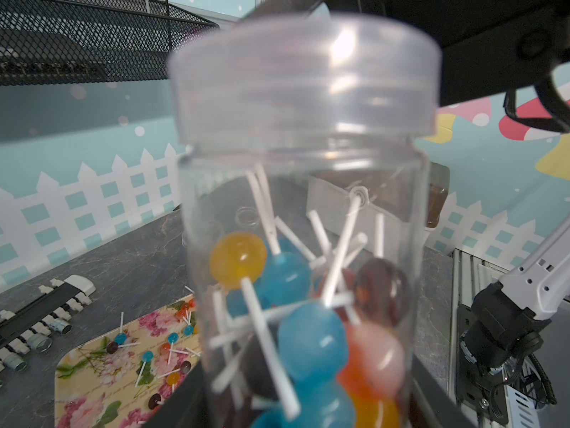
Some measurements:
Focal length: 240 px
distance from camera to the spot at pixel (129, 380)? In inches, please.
around 14.3 inches

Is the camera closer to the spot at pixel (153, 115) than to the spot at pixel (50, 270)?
no

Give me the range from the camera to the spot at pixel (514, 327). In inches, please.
around 12.4 inches

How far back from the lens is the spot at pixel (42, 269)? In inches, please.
around 21.0 inches

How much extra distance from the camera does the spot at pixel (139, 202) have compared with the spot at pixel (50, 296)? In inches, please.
around 8.0 inches

